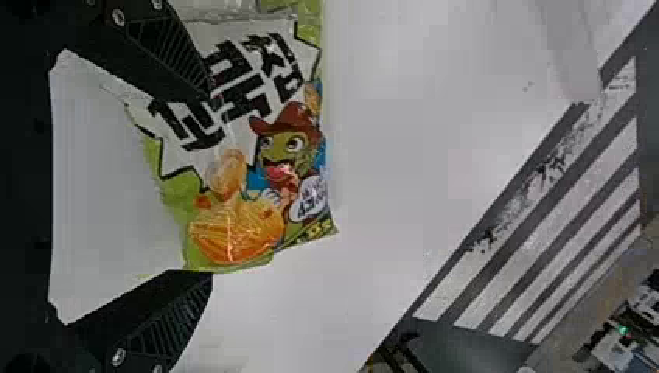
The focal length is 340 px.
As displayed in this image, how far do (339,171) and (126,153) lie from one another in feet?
0.672

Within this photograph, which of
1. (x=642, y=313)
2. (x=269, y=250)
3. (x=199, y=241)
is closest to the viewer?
(x=199, y=241)

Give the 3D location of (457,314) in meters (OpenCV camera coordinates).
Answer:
(1.042, 1.102, 2.851)

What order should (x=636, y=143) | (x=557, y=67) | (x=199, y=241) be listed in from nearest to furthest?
1. (x=199, y=241)
2. (x=557, y=67)
3. (x=636, y=143)

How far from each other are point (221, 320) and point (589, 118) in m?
2.723

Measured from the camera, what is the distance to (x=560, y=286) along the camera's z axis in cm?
409.7

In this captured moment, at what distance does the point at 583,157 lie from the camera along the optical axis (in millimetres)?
2556

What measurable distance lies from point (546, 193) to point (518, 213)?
302mm

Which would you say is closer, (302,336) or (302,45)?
(302,45)

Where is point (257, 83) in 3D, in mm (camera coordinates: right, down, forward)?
(-56, -74, 244)

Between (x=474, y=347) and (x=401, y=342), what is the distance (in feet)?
4.998

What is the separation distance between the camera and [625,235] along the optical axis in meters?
4.479

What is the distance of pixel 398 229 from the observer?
491 mm

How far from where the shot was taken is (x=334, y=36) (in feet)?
0.988

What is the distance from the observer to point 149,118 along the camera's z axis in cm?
23.7

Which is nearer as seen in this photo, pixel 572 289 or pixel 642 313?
pixel 572 289

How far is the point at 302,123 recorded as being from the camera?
27.4 centimetres

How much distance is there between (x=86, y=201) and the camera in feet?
0.861

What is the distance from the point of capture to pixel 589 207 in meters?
3.184

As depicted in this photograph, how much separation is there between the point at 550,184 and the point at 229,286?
2732mm

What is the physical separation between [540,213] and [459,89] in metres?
2.727

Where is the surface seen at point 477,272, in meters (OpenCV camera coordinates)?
(1.117, 0.686, 2.626)

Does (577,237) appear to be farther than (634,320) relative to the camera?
No
